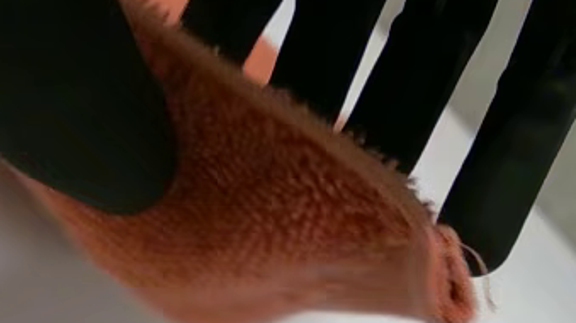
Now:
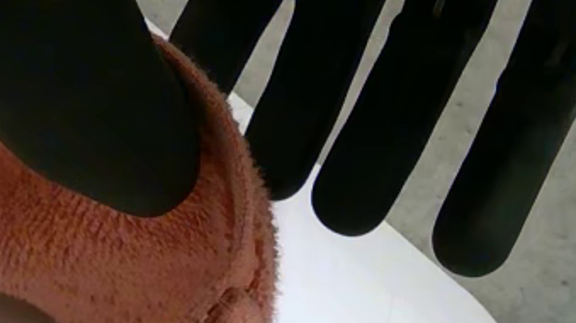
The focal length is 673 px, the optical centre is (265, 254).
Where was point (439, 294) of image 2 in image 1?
[551, 260]
